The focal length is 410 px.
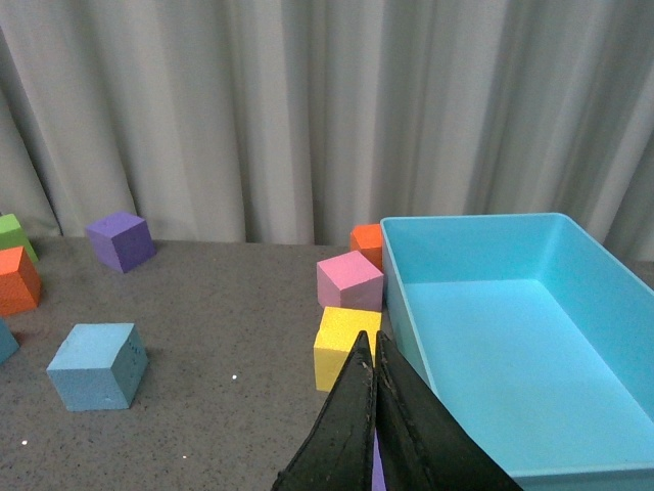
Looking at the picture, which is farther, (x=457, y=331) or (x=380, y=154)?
(x=380, y=154)

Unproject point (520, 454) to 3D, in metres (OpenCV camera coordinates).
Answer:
(0.169, 0.179, 0.353)

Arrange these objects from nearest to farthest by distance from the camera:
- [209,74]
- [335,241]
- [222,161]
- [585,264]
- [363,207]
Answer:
[585,264] < [209,74] < [222,161] < [363,207] < [335,241]

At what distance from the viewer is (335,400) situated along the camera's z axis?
0.075 meters

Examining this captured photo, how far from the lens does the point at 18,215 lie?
25.57 inches

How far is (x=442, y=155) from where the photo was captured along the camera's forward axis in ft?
1.954

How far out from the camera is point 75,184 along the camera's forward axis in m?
0.601

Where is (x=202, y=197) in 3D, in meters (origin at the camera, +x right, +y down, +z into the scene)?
(-0.187, -0.079, 0.611)

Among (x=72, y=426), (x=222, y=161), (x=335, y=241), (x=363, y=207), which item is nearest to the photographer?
(x=72, y=426)

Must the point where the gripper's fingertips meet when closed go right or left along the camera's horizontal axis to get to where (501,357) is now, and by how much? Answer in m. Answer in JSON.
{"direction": "right", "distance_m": 0.183}

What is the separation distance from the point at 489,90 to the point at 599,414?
390 millimetres

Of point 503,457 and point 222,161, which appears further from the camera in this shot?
point 222,161

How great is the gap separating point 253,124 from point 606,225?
21.64 inches

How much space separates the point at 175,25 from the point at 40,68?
0.614ft

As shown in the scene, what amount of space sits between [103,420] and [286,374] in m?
0.178

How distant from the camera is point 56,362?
36.5cm

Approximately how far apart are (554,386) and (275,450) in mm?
285

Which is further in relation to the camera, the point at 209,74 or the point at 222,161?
the point at 222,161

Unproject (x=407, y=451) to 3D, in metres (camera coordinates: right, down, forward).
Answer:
(0.013, 0.034, 0.068)

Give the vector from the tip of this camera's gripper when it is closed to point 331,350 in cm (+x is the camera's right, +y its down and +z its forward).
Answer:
(-0.4, 6.9, 27.4)

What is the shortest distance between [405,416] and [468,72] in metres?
0.540

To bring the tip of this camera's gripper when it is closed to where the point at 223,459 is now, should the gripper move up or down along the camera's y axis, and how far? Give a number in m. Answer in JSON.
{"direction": "down", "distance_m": 0.159}

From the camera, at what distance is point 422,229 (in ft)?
1.701

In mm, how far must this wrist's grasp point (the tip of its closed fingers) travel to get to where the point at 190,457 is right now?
324

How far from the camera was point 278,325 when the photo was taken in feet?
1.615

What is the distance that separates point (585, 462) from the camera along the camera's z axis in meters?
0.346

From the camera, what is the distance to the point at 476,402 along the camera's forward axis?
39.7 cm
